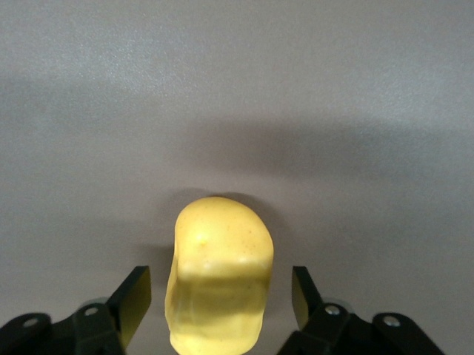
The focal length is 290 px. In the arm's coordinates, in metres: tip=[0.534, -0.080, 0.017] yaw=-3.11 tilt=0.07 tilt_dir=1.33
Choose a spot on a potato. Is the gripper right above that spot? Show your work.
Potato: pixel (220, 274)
Where the gripper would land: (221, 289)
Error right in the image ≈ 0.003 m
Error up in the image ≈ 0.025 m
Image right, in the arm's axes = (cos(yaw), sin(yaw)) = (cos(-3.11), sin(-3.11)) = (-1.000, -0.032)
Image up, in the arm's axes = (-sin(yaw), cos(yaw)) = (0.032, -1.000)
Move = error right × image right + error up × image up = 0.003 × (-1.000, -0.032) + 0.025 × (0.032, -1.000) = (-0.002, -0.025) m
New position = tip + move = (0.534, -0.080) + (-0.002, -0.025) = (0.532, -0.105) m
Length of the move = √((-0.002)² + (-0.025)²) = 0.025 m
Lined up (within 0.02 m)? 0.025 ≥ 0.02, so no
